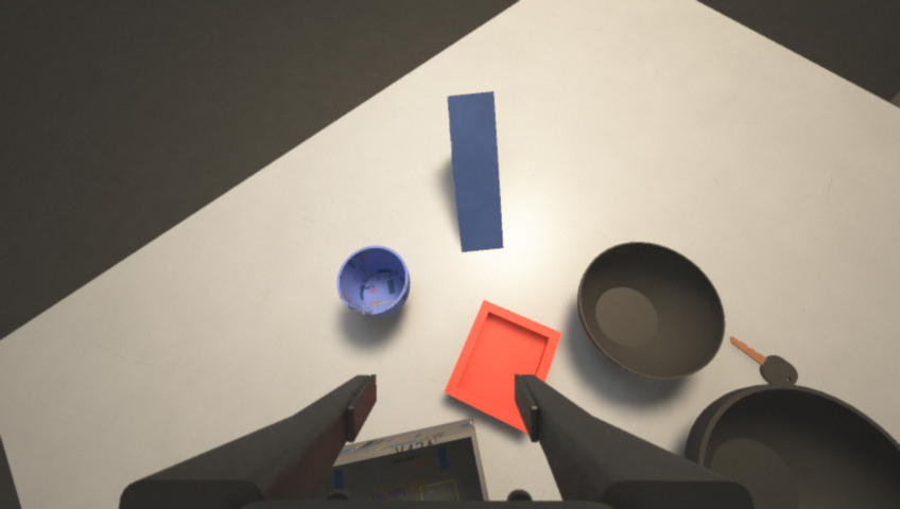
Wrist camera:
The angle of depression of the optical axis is 68 deg.
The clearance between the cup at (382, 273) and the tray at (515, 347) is 0.068 m.
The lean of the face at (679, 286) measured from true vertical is 33 deg.
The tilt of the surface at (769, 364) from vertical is 88 deg.
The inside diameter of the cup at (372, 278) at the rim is 0.062 m.
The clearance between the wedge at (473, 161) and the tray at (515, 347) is 0.060 m.
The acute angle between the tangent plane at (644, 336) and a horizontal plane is 2 deg.
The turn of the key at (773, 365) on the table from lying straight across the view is 44 deg.
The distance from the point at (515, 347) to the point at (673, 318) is 0.155 m.
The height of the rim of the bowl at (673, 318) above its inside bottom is 0.048 m.
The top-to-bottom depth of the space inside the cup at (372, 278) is 0.048 m.
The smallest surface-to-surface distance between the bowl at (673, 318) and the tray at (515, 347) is 0.020 m.
